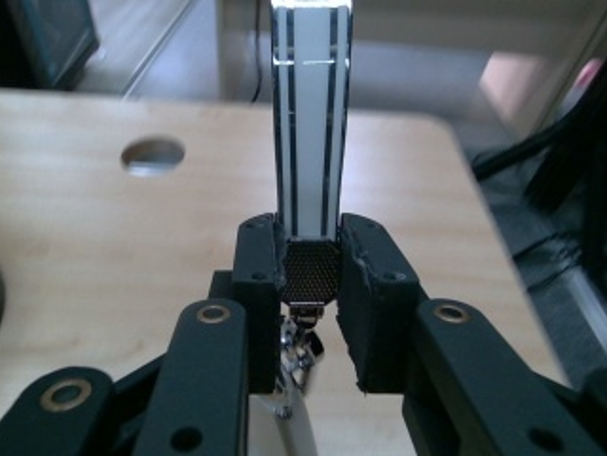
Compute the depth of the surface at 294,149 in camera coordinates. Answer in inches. Around 3.4 inches.
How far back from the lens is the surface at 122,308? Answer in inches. Around 8.5 inches.
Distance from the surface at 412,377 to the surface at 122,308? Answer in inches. 7.2 inches
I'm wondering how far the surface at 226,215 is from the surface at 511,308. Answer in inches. About 7.1 inches apart.
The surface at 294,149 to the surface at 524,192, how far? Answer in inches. That's roughly 60.2 inches.
